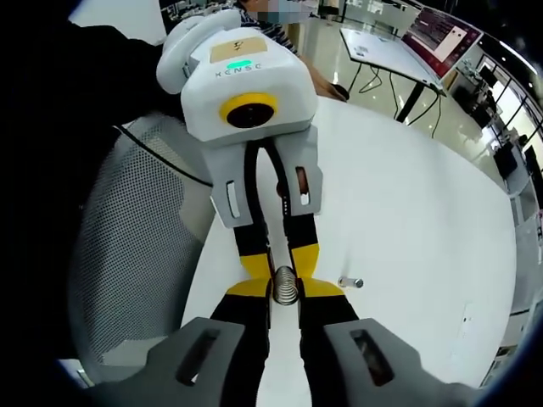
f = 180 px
1. Seen from the camera, which is farther off, point [226, 252] or the small metal pin located at [350, 283]? Use a full sentence.
Given point [226, 252] and the small metal pin located at [350, 283], the farther one from the lens is point [226, 252].
2. What distance separates point [226, 252] from the small metal pin located at [350, 283]? Answer in centimeters. Round it. Use a full sentence.
Going straight from point [226, 252] to the small metal pin located at [350, 283] covers 18 centimetres.
3. From this vantage point, how far off is point [376, 144]? Answer in centimeters. Round it. Use a full sentence.
The scene depth at point [376, 144] is 34 centimetres.
4. Based on this photo, what's the distance between point [367, 254] and point [376, 144]? Answer in centimeters. Round it. Use a full sentence.
Going straight from point [367, 254] to point [376, 144] covers 24 centimetres.
5. Along the viewing direction, how far away is point [367, 254]? Answer in centimeters. Round it. Use a full sentence.
Measured from the camera, point [367, 254] is 24 centimetres away.
